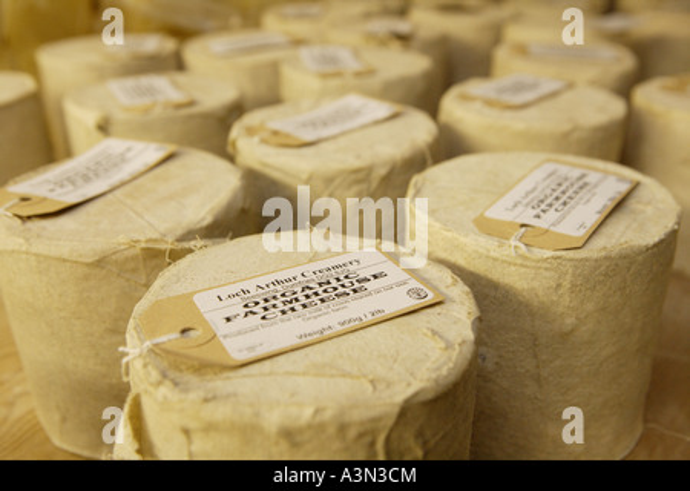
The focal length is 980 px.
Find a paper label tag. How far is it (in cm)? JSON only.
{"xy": [287, 309], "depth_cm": 32.4}
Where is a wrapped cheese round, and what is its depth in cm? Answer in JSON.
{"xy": [305, 382], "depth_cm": 29.1}
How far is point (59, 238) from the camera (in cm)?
37.9
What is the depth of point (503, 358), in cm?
38.7
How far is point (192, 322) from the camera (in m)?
0.315
